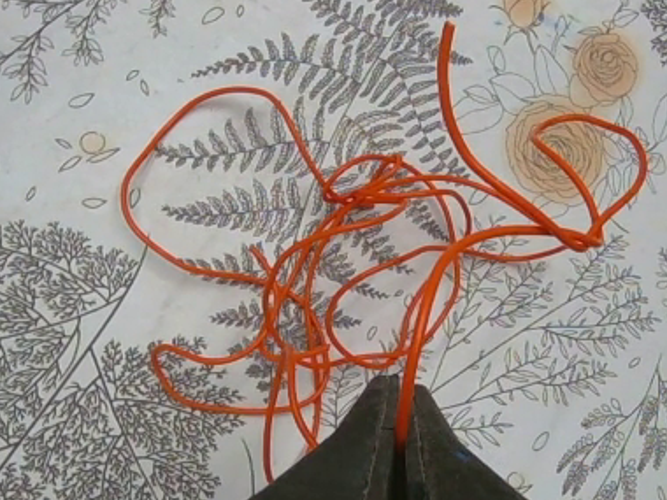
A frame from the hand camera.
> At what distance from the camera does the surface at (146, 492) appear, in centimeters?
About 21 cm from the camera.
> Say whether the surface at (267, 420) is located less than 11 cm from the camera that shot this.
No.
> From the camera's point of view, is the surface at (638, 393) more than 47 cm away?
No.
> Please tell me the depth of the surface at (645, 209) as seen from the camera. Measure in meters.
The depth is 0.25 m.
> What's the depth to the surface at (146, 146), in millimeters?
It's 233 mm away.
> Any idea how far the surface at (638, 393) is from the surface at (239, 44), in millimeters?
Roughly 187 mm.
